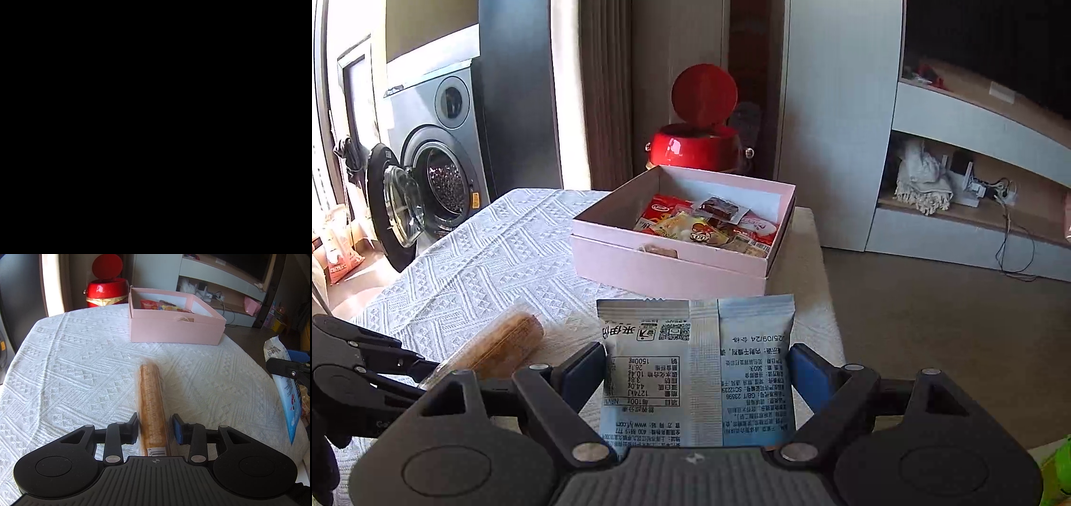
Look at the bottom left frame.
If you stretched a string from the spot at <136, 445> straight to the spot at <211, 317>, how long would it be? Say it as you would aloud. Answer: Twenty-six centimetres
I'd like to know the distance between the spot at <82, 389> and the spot at <116, 418>. Say it as you would aloud. Answer: Seven centimetres
From the viewpoint of this shot, is the wafer pack at <152, 407> under 20 centimetres away? Answer: Yes
How far into the scene is the spot at <34, 379>, counting from the camera? Say it as you would aloud. Answer: Eighteen centimetres
Is the spot at <211, 317> more in the foreground than the spot at <143, 382>? Answer: No
Find the distance between the spot at <34, 379> and the wafer pack at <152, 407>. Say it as you would aloud. Answer: Twenty centimetres
